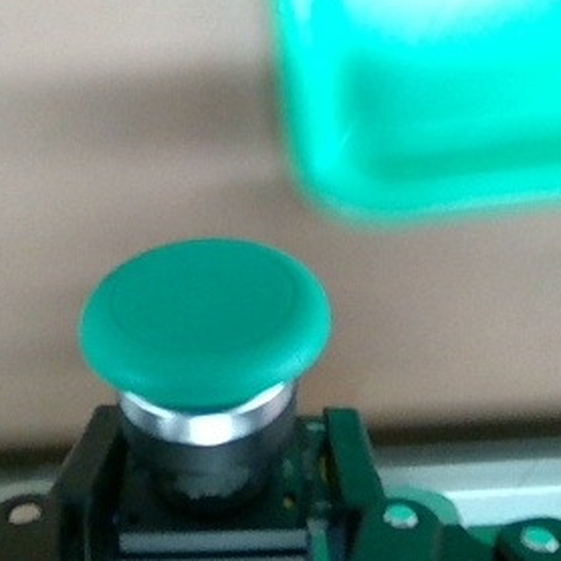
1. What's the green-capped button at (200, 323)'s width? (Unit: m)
0.040 metres
